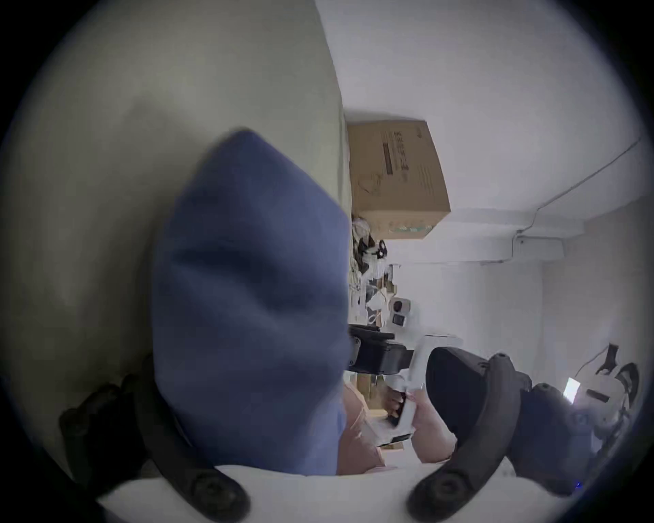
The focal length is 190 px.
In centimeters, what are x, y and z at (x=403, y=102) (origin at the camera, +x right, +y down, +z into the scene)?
(40.2, -84.8, 74.1)

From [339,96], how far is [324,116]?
412mm

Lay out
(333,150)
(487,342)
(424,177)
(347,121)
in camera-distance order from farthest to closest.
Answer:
(487,342), (347,121), (424,177), (333,150)

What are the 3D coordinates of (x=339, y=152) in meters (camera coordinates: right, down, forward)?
(0.031, -0.291, 0.458)

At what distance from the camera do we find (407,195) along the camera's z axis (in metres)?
0.82

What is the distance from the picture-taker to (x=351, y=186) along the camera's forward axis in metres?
0.87

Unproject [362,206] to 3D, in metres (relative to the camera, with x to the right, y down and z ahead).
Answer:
(0.162, -0.257, 0.856)

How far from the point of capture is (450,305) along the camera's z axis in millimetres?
3321

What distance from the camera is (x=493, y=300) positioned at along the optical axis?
10.042 feet

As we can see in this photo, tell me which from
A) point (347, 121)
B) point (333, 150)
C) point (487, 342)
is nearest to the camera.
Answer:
point (333, 150)

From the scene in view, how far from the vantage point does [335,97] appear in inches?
17.49

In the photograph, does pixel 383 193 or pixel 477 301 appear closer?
pixel 383 193

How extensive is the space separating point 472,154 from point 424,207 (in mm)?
854

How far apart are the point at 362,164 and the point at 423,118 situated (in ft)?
1.70

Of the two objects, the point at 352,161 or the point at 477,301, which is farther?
the point at 477,301

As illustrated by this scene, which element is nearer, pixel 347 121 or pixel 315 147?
pixel 315 147

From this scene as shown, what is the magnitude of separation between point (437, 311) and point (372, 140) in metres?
3.56

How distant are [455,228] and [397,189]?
253.6 cm

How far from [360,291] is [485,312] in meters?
3.99

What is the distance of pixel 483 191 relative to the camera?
4.845 ft

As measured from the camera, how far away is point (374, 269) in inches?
35.29

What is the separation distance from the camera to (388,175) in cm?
85.3

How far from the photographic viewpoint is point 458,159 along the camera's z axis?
1.12 meters
